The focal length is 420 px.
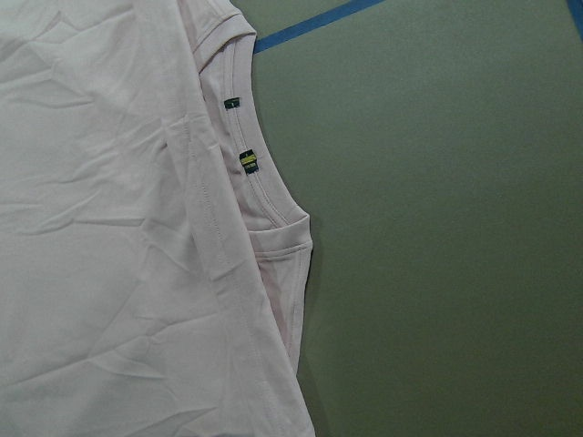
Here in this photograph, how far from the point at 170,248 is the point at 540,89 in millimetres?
292

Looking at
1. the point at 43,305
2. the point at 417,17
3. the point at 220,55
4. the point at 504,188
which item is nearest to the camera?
the point at 504,188

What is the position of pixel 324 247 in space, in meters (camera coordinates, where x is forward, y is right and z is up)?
(0.310, 0.024, -0.022)

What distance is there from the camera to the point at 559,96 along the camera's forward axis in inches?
10.93

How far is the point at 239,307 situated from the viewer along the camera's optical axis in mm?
322

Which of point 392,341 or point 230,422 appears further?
point 230,422

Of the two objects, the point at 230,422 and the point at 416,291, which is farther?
the point at 230,422

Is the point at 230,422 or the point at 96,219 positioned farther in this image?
the point at 96,219

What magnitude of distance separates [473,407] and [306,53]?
27.8 centimetres

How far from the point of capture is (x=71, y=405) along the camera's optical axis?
0.35 metres

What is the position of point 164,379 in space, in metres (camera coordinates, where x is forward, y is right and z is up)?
(0.333, -0.101, -0.128)

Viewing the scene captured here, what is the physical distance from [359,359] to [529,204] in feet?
0.51

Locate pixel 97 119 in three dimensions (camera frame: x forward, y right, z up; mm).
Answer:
(367, -170, 85)

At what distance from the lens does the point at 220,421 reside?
0.32m

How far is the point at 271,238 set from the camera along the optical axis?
0.32 metres

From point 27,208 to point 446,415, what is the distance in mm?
381

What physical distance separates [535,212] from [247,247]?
20.0 cm

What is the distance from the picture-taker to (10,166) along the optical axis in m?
0.39

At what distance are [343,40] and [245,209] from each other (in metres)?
0.15

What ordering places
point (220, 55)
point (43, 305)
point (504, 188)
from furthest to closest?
point (43, 305), point (220, 55), point (504, 188)

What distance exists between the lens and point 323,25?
1.060 feet

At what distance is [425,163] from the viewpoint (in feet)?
0.97

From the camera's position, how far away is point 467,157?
0.949 ft
